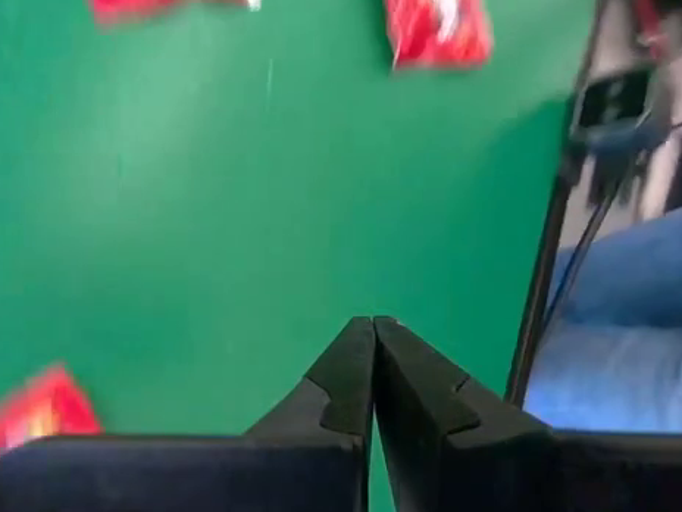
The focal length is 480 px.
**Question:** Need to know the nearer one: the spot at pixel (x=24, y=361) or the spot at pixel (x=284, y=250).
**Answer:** the spot at pixel (x=24, y=361)

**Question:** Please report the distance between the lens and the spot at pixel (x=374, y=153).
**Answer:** 9.0 inches

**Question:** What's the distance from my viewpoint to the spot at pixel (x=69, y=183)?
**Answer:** 6.4 inches

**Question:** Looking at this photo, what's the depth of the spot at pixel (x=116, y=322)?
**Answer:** 6.6 inches

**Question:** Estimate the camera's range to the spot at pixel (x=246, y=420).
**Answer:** 7.4 inches

